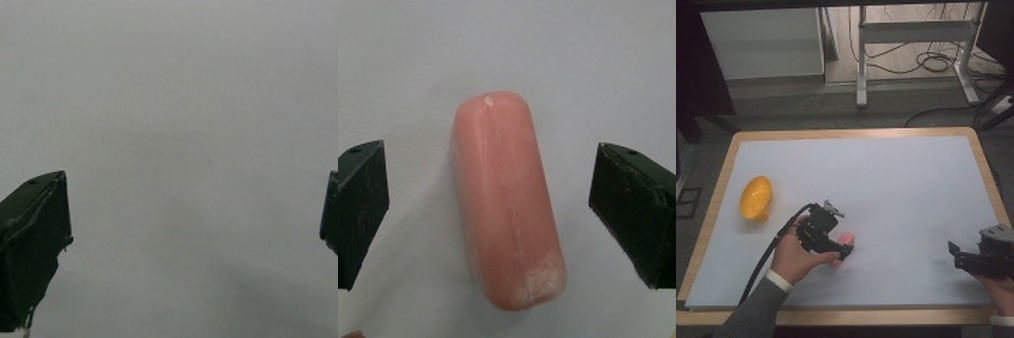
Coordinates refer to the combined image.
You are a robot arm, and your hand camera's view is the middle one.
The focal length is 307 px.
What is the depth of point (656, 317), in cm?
15.6
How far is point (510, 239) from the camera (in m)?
0.102
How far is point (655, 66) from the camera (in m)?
0.183
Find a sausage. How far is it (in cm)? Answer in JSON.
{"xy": [509, 200], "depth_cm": 10.5}
